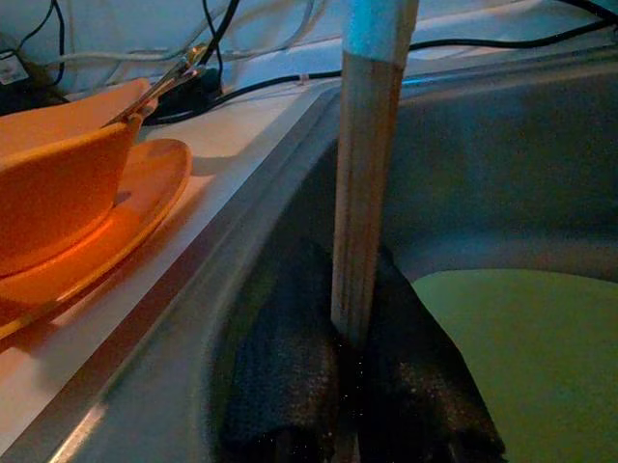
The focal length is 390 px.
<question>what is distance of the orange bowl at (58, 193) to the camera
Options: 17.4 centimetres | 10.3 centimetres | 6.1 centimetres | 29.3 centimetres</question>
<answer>17.4 centimetres</answer>
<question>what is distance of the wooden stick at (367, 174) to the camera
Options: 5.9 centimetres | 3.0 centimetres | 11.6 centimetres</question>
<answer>5.9 centimetres</answer>
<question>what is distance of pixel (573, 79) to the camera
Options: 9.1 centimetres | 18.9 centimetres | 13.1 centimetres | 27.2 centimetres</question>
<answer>27.2 centimetres</answer>
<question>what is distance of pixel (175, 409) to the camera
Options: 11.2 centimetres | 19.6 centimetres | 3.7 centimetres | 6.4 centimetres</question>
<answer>11.2 centimetres</answer>
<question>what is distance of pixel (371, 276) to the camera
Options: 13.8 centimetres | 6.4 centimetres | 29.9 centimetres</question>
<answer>6.4 centimetres</answer>
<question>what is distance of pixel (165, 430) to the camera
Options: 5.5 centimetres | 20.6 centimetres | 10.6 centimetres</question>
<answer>10.6 centimetres</answer>
